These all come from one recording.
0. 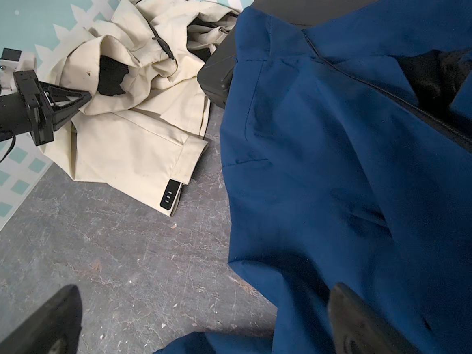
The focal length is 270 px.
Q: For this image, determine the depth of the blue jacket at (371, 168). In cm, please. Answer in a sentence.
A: Relative to the camera, the blue jacket at (371, 168) sits at a depth of 18.9 cm.
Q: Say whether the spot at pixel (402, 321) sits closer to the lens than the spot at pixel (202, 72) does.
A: yes
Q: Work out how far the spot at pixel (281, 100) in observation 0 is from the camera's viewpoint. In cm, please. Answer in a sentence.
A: From where the picture was taken, the spot at pixel (281, 100) in observation 0 is about 26.4 cm away.
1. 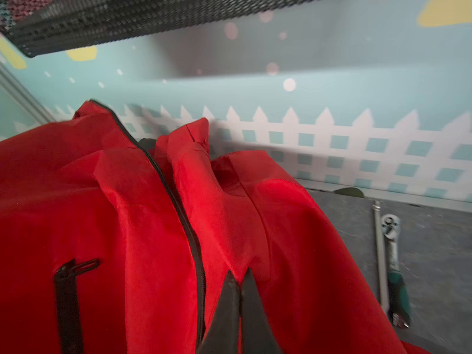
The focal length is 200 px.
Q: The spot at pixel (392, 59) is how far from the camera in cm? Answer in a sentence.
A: From the viewpoint of this photo, the spot at pixel (392, 59) is 25.2 cm away.
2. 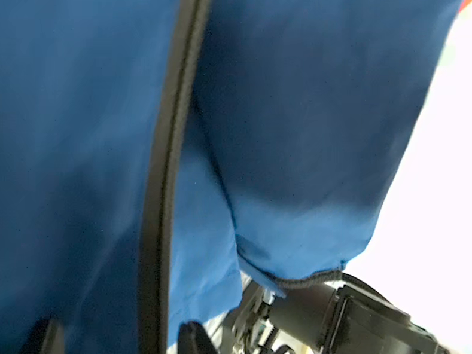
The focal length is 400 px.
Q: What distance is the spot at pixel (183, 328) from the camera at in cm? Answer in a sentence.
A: From the viewpoint of this photo, the spot at pixel (183, 328) is 10.0 cm away.
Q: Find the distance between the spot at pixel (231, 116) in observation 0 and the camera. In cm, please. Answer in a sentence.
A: From where the picture was taken, the spot at pixel (231, 116) in observation 0 is about 28.1 cm away.
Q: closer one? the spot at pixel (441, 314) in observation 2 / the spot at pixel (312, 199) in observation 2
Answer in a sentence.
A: Looking at the spot at pixel (441, 314) in observation 2 and the spot at pixel (312, 199) in observation 2, the camera sits closer to the spot at pixel (312, 199) in observation 2.
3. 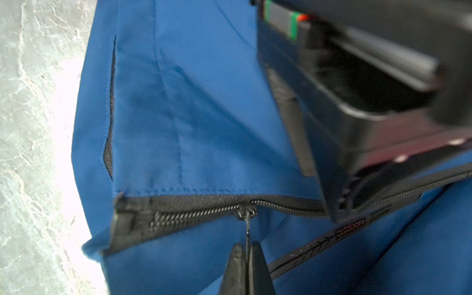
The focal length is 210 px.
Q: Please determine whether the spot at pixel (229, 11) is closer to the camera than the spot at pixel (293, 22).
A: no
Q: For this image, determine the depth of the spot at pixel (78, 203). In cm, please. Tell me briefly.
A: The depth of the spot at pixel (78, 203) is 16.2 cm.
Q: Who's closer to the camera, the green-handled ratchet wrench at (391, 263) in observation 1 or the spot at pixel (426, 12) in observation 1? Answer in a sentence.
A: In the depth comparison of the green-handled ratchet wrench at (391, 263) in observation 1 and the spot at pixel (426, 12) in observation 1, the closer one is the spot at pixel (426, 12) in observation 1.
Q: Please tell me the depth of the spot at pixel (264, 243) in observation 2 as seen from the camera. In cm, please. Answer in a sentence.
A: The estimated depth of the spot at pixel (264, 243) in observation 2 from the camera is 27.7 cm.
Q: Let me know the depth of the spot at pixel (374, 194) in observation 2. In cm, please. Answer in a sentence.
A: Looking through the camera, the spot at pixel (374, 194) in observation 2 is about 26.6 cm away.
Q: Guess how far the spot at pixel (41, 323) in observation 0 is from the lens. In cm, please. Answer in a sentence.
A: Along the camera's viewing axis, the spot at pixel (41, 323) in observation 0 is 7.4 cm out.
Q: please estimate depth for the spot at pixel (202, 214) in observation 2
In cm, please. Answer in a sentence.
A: The picture puts the spot at pixel (202, 214) in observation 2 at a depth of 22.9 cm.
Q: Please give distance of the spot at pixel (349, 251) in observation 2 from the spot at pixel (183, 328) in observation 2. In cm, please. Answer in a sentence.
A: As the crow flies, the spot at pixel (349, 251) in observation 2 to the spot at pixel (183, 328) in observation 2 is 21.9 cm.
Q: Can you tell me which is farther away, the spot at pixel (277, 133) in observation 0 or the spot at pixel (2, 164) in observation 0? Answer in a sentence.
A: Ranking the spot at pixel (277, 133) in observation 0 and the spot at pixel (2, 164) in observation 0 by depth, the farther comes out as the spot at pixel (2, 164) in observation 0.
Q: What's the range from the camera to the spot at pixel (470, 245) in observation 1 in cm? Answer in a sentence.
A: The distance from the camera to the spot at pixel (470, 245) in observation 1 comes out to 29.8 cm.
